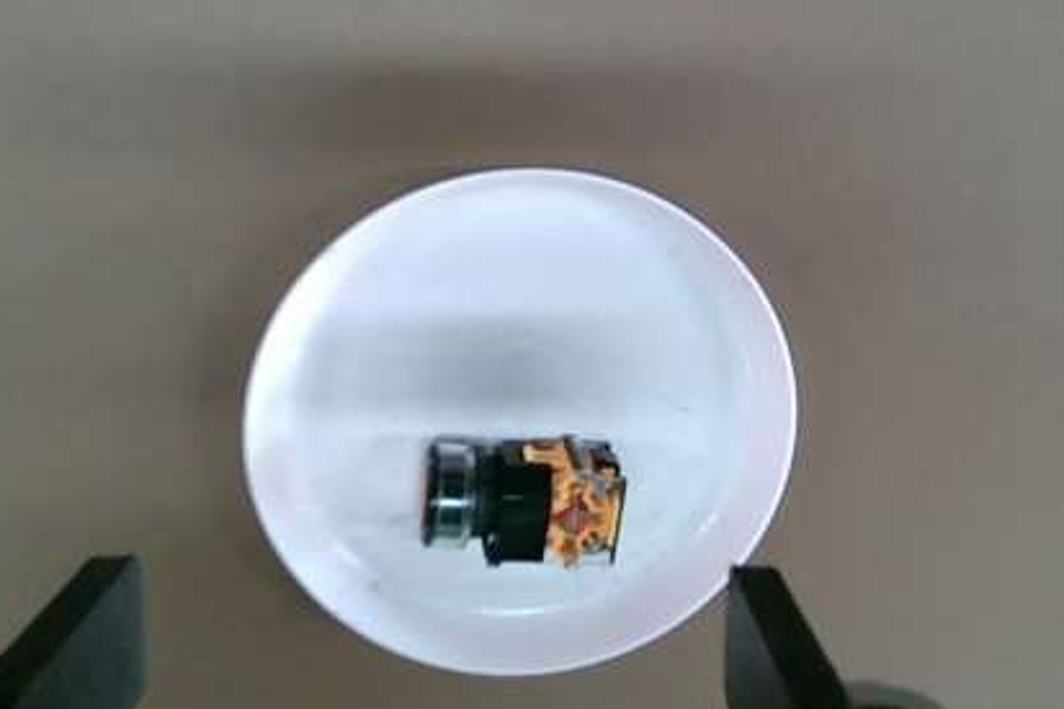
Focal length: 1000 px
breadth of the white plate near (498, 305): 7.3 inches
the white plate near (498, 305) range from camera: 13.4 inches
